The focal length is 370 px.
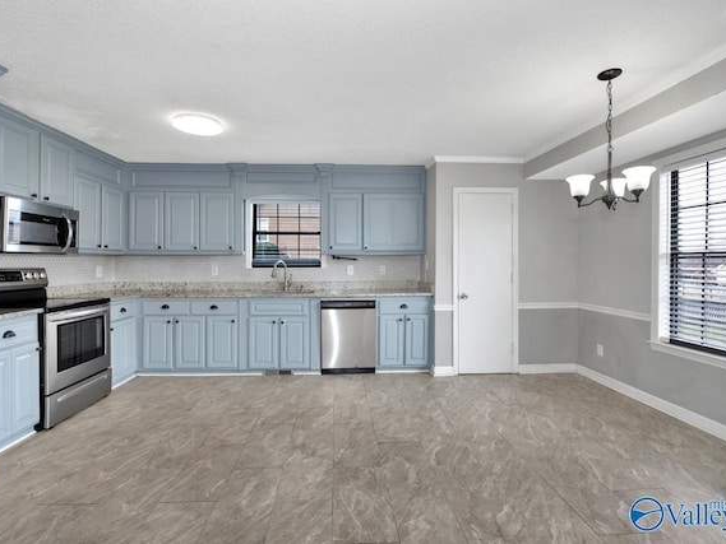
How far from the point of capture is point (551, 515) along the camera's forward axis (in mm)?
1926

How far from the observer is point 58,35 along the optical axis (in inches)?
77.9

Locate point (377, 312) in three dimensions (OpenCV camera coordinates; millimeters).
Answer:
(163, 482, 4338)

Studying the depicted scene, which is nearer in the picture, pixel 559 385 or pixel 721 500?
pixel 721 500

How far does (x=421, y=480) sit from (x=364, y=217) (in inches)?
122

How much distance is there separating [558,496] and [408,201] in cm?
337

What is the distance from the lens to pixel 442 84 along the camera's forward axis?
8.40ft

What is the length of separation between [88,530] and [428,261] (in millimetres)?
3817

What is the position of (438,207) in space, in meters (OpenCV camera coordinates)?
(0.87, -0.75, 4.29)

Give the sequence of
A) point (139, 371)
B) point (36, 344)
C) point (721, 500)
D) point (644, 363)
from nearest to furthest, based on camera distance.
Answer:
point (721, 500) < point (36, 344) < point (644, 363) < point (139, 371)

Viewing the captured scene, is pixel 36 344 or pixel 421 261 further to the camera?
pixel 421 261

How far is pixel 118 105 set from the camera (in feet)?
9.29

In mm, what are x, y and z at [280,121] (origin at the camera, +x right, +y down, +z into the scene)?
(-719, -1301, 3170)

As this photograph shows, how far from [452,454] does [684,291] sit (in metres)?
2.51

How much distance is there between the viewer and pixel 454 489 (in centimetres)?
213

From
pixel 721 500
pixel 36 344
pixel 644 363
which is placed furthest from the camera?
pixel 644 363

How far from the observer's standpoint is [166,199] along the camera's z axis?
4.45 meters

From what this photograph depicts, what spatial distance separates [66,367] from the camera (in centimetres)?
300

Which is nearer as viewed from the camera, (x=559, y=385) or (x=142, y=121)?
(x=142, y=121)

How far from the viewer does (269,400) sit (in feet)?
11.5

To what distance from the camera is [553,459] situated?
2479 millimetres

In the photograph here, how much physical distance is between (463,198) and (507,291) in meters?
1.20

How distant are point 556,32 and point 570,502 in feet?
8.34
